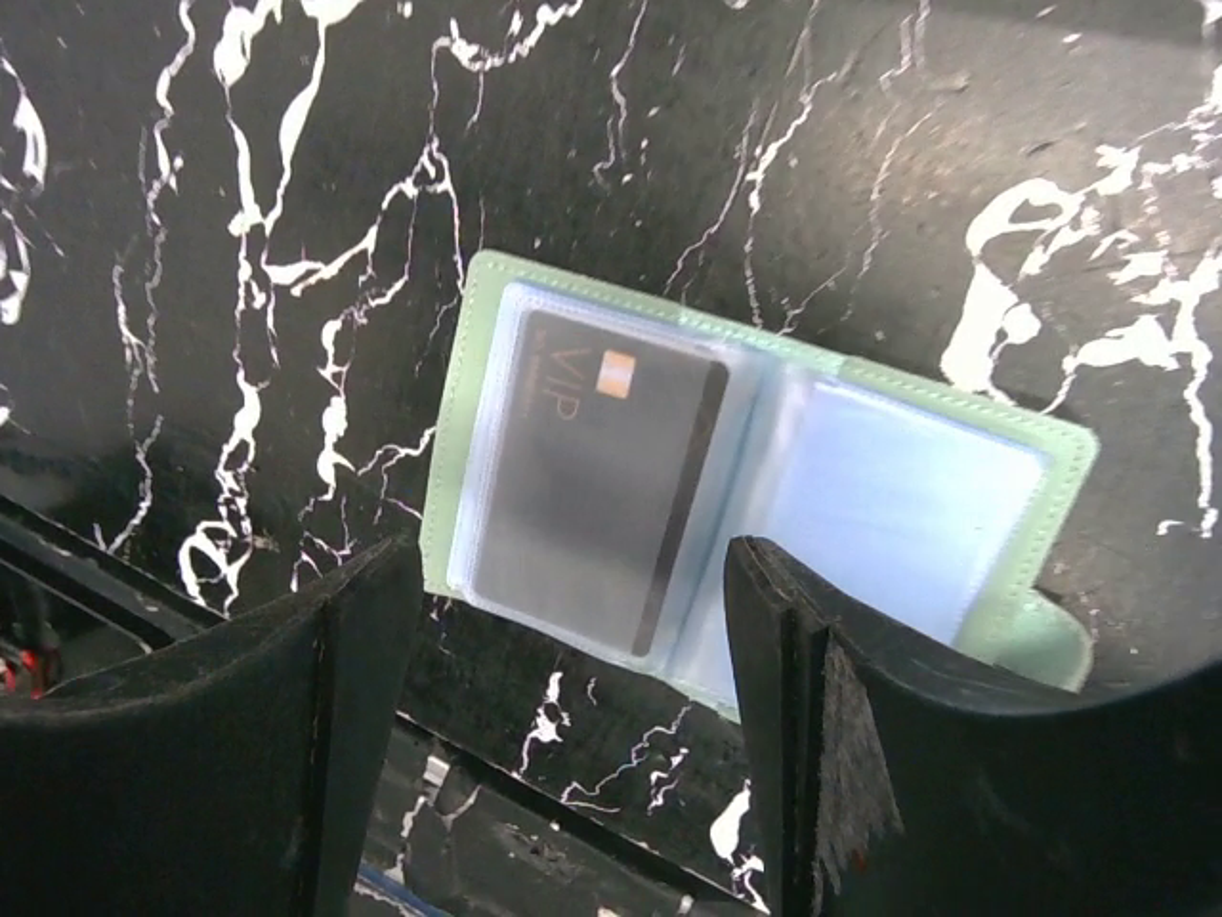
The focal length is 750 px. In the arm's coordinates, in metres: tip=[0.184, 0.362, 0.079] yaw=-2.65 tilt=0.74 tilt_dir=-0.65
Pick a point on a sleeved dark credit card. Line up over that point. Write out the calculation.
Sleeved dark credit card: pixel (613, 411)
Where the gripper would land: (653, 483)
Gap right in the picture ≈ -0.011 m
Gap up in the picture ≈ 0.020 m
Picture right, in the arm's axes = (cos(yaw), sin(yaw)) = (cos(-2.65), sin(-2.65)) = (-0.882, -0.472)
Picture up, in the arm's axes = (-sin(yaw), cos(yaw)) = (0.472, -0.882)
Move = gap right × picture right + gap up × picture up = -0.011 × (-0.882, -0.472) + 0.020 × (0.472, -0.882) = (0.019, -0.012) m
New position = tip + move = (0.184, 0.362) + (0.019, -0.012) = (0.203, 0.350) m
Length of the move = √(0.019² + (-0.012)²) = 0.022 m
Lined up to begin with (within 0.02 m)? 0.022 ≥ 0.02, so no
